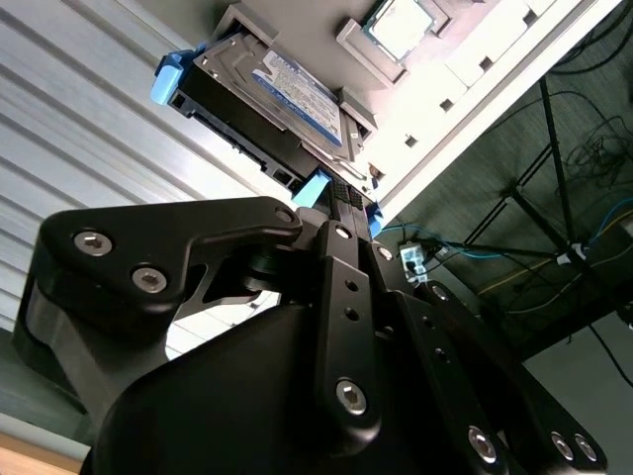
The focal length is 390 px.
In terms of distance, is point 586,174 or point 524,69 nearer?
point 524,69

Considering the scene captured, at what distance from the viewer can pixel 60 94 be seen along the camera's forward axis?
31.3 centimetres

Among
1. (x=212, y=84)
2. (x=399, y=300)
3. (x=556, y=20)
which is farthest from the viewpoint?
(x=556, y=20)

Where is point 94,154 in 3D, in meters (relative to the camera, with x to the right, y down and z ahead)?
(-0.194, -0.071, 0.340)

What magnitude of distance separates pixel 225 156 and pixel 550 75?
44.22 inches

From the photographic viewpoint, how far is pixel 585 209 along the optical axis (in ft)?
4.293

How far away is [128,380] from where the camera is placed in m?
0.066

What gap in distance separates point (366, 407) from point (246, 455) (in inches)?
0.83

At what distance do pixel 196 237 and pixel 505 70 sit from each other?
0.304 meters

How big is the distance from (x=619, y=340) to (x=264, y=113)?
1703 millimetres

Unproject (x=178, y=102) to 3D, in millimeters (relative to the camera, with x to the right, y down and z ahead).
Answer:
(-59, -57, 167)

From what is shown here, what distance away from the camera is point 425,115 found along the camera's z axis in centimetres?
32.1

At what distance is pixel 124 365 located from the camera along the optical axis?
68mm

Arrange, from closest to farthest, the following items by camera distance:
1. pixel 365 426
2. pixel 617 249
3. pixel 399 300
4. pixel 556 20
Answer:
1. pixel 365 426
2. pixel 399 300
3. pixel 556 20
4. pixel 617 249

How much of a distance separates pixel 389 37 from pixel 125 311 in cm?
26.8

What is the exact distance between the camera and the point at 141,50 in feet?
0.970

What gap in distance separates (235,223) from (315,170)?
85 millimetres

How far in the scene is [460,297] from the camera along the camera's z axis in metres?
1.451

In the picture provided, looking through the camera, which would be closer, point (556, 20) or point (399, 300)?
point (399, 300)

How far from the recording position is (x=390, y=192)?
36.2 cm

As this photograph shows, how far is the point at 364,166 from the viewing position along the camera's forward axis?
0.691 feet

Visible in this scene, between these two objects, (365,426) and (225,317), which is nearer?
(365,426)

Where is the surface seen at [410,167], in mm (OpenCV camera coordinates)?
(85, -60, 346)
